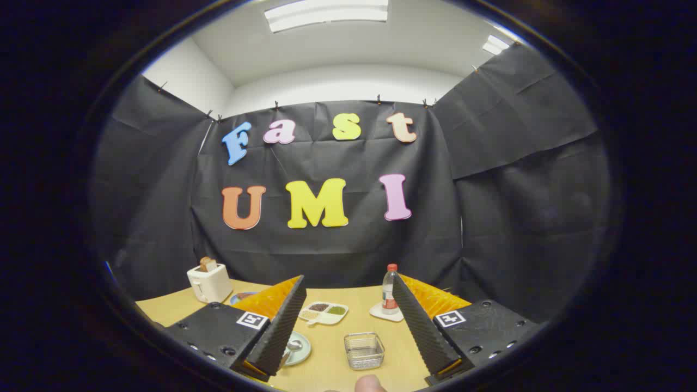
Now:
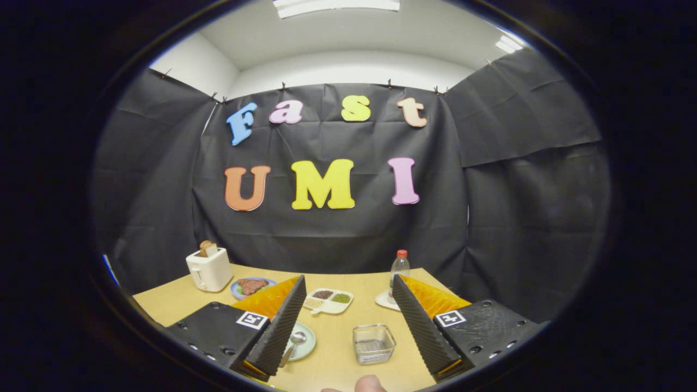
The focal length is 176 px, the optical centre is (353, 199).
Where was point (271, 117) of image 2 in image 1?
[265, 137]
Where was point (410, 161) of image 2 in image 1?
[401, 177]
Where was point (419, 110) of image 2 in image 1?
[408, 125]
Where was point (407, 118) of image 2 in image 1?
[396, 134]
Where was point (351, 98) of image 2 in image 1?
[342, 117]
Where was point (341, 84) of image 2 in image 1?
[331, 102]
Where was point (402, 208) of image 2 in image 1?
[395, 224]
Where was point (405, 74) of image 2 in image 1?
[394, 88]
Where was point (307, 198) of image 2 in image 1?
[302, 217]
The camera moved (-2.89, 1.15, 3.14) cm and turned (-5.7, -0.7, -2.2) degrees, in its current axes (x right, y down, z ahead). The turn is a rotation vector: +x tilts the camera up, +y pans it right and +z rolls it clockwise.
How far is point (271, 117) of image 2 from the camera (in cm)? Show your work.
Same point in image 1: (265, 137)
Lens distortion: too large to triangulate
Depth ≈ 98.8 cm
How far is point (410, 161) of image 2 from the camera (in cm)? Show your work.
Same point in image 1: (401, 177)
Lens distortion: too large to triangulate
Depth ≈ 99.0 cm
